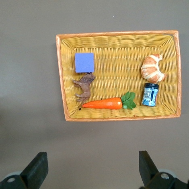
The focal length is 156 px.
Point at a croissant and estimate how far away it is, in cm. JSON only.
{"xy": [153, 69], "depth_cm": 51.9}
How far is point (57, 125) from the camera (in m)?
0.58
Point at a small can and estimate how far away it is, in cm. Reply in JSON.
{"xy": [150, 95], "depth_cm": 53.0}
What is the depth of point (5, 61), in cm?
55.7
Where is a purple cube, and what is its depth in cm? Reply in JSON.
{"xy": [84, 62], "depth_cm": 49.6}
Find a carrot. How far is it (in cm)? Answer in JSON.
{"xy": [103, 104], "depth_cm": 55.4}
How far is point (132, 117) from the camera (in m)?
0.53
